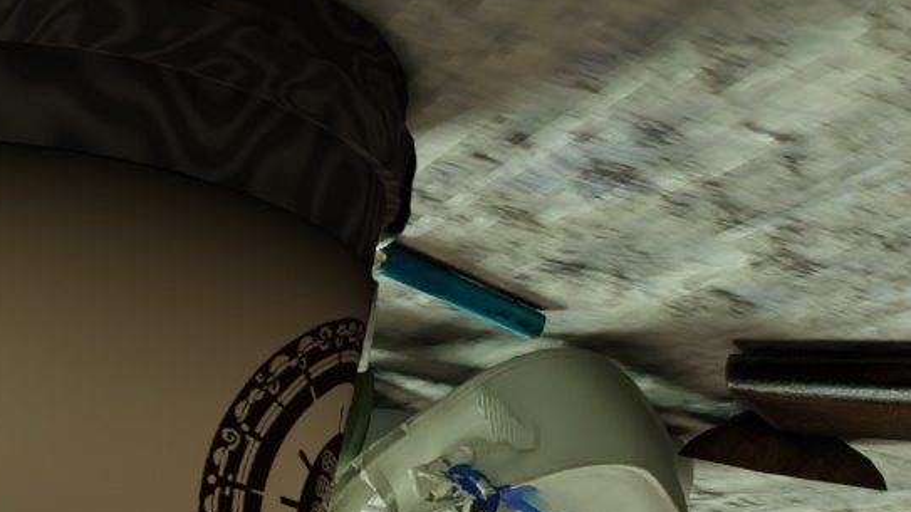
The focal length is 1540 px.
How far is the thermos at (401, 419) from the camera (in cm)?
85.7
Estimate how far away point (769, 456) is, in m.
0.81
